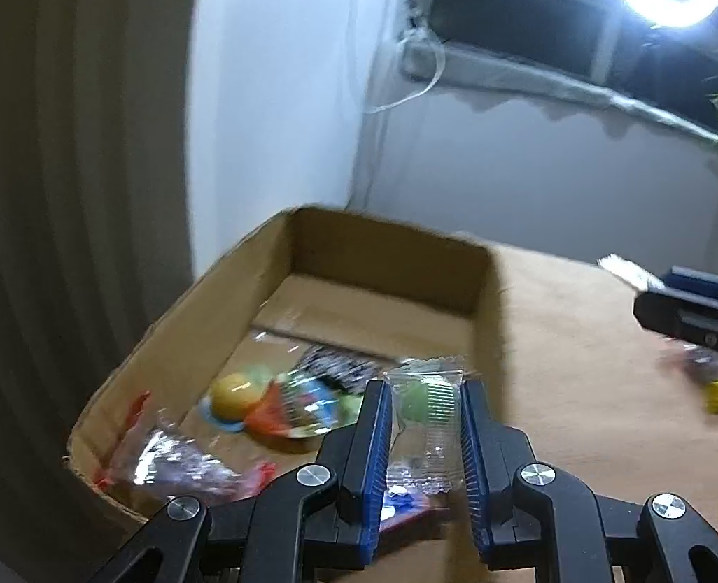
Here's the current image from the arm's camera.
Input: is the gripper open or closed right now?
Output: closed on a small item
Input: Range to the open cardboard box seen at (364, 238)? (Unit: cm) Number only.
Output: 32.8
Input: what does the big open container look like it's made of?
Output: it looks like it's made of brown cardboard.
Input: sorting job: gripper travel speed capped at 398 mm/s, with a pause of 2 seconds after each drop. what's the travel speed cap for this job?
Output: 398 mm/s
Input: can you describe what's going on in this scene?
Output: a black and blue gripper is holding a small clear packet with something green inside, over an open cardboard box with colorful wrapped items in it. the box sits by a tan surface, with pale walls and a dark window behind and a bright light at the top right. part of another dark gripper or tool shows at the right edge.
